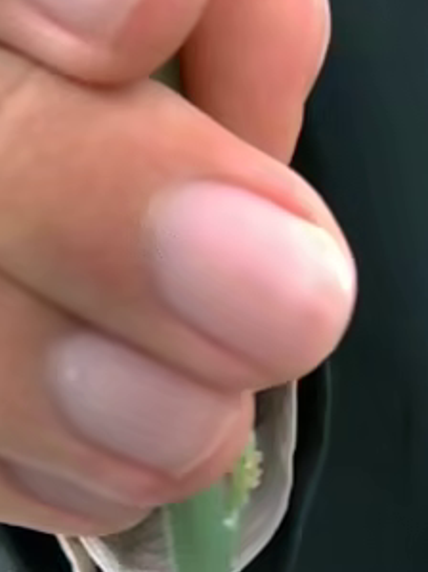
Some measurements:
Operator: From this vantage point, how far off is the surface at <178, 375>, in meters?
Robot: 0.089
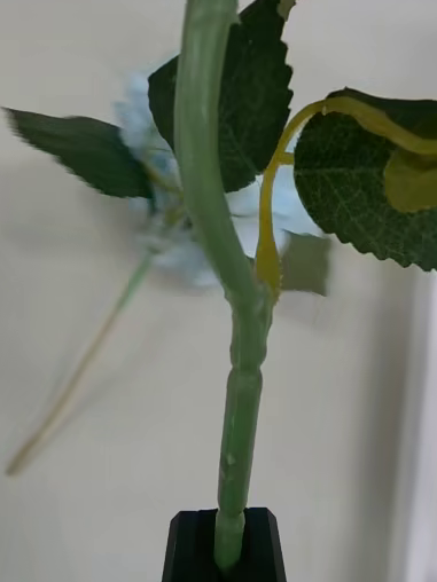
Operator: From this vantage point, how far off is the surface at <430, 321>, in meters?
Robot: 0.314
